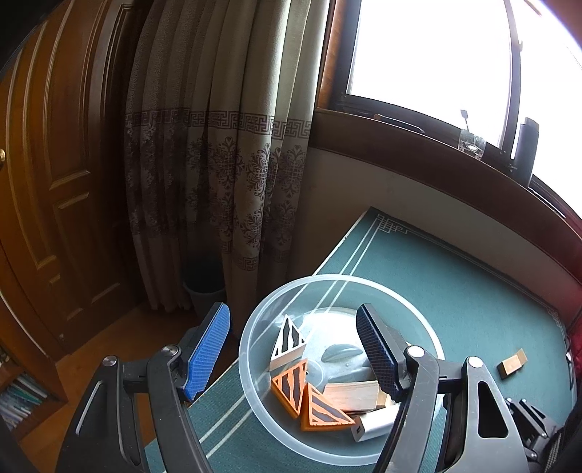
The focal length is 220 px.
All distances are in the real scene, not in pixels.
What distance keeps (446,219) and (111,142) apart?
42.85 inches

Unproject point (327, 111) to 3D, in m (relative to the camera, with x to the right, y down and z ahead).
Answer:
(0.094, -0.348, 0.502)

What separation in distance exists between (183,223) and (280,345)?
704mm

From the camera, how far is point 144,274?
31.38 inches

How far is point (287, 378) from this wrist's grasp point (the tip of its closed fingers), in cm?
8.9

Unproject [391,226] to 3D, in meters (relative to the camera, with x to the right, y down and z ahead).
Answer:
(0.239, -0.045, 0.498)

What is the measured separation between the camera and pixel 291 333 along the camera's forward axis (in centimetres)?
21.0

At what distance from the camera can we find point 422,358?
0.206 feet

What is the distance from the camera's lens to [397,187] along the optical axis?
504 mm

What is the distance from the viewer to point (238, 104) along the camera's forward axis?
479mm

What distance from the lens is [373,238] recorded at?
445 millimetres

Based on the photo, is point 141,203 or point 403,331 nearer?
point 403,331

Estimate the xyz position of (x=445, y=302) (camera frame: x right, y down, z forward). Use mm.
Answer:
(267, 99, 311)

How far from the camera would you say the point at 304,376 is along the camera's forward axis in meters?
0.172

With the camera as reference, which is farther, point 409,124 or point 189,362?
point 409,124

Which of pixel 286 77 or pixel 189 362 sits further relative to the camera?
pixel 286 77

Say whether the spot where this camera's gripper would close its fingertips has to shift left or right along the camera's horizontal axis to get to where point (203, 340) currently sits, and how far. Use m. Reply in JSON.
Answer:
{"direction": "left", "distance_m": 0.035}

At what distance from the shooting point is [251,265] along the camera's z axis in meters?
0.680

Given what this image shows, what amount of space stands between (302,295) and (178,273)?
741 millimetres

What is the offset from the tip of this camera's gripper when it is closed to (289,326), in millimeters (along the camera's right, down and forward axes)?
(-1, 47, 87)

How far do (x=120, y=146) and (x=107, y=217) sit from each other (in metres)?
0.286

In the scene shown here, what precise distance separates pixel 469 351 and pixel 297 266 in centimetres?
62.0

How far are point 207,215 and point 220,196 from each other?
188 mm

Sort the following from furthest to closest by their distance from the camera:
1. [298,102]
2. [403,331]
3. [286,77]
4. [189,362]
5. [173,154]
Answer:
[173,154] → [298,102] → [286,77] → [403,331] → [189,362]

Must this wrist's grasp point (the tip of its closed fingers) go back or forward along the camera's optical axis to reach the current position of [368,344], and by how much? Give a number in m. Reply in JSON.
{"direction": "back", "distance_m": 0.042}

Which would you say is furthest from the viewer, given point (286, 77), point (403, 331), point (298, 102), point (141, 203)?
point (141, 203)

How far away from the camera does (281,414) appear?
0.162 meters
